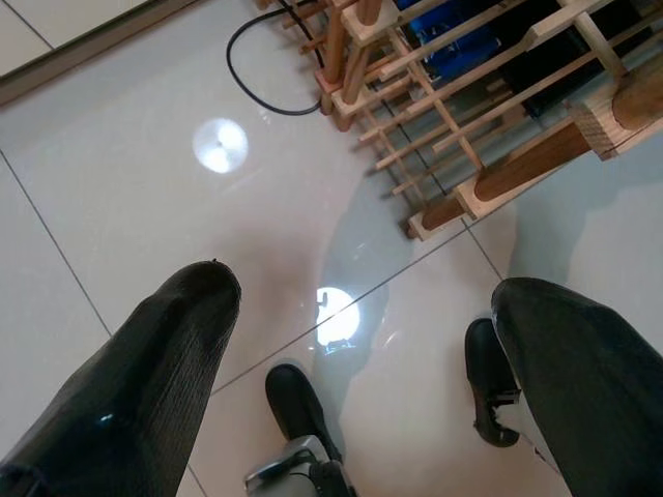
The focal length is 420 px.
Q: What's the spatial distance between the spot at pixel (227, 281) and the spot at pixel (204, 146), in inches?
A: 24.8 in
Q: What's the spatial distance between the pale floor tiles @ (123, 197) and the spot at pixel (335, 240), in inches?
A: 13.4 in
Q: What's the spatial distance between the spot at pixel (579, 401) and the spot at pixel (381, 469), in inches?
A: 25.7 in
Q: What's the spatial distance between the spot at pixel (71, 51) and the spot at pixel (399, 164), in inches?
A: 21.1 in
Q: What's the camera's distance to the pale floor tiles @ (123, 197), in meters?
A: 0.662 m
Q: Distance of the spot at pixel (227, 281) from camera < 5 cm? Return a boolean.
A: False
